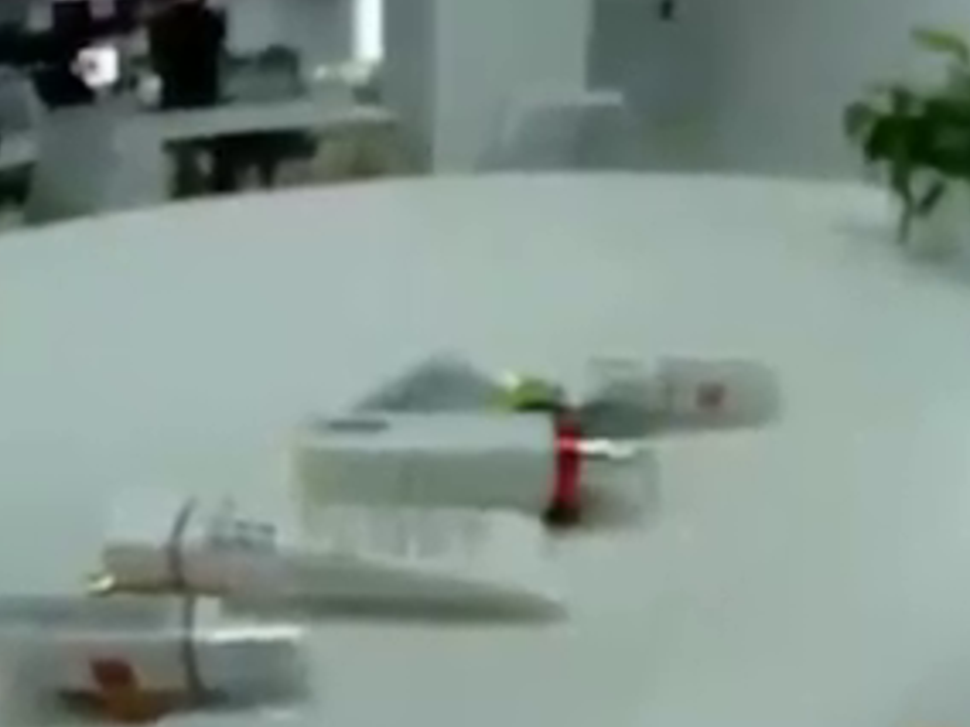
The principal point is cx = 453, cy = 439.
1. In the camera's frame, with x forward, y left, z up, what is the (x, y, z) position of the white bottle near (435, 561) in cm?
28.7, 0.5, -5.3
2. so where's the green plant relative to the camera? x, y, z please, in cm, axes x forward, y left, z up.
74.5, -70.1, 40.5
